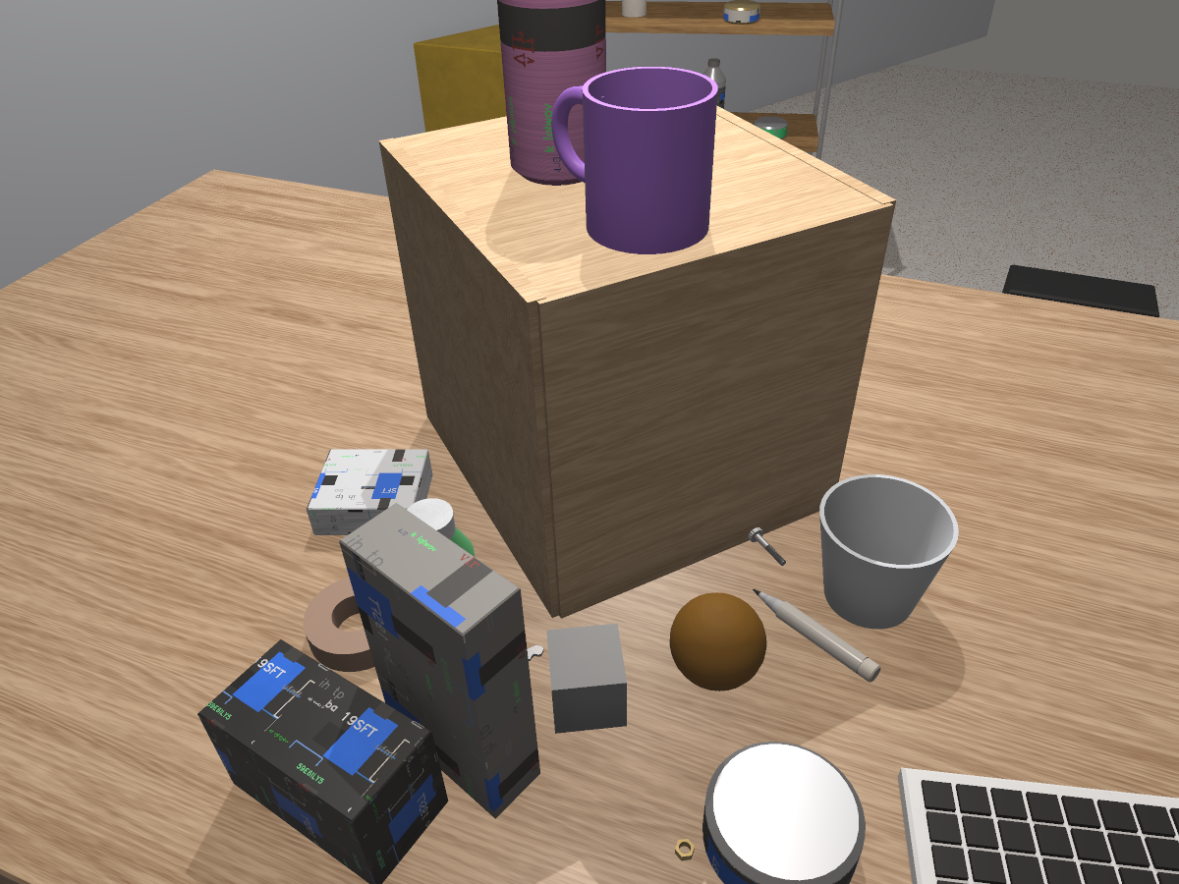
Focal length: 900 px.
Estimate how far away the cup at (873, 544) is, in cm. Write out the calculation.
Actual size ~ 10.4 cm
Edge pixels: (832, 608), (914, 483)
Size in the image = sqrt((914 - 832)**2 + (608 - 483)**2) = 149 px
Distance from the camera = focal length * actual size / size in the image = 900 * 10.4 / 149 = 62.8 cm
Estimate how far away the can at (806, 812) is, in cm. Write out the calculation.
Actual size ~ 8.5 cm
Edge pixels: (703, 812), (863, 812)
Size in the image = 863 - 703 = 160 px
Distance from the camera = focal length * actual size / size in the image = 900 * 8.5 / 160 = 47.8 cm
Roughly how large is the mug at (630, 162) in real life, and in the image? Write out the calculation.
Actual size ~ 10.8 cm
Edge pixels: (625, 252), (637, 66)
Size in the image = sqrt((637 - 625)**2 + (252 - 66)**2) = 186 px
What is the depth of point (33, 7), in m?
2.278
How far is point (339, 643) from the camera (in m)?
0.593
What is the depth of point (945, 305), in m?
0.941
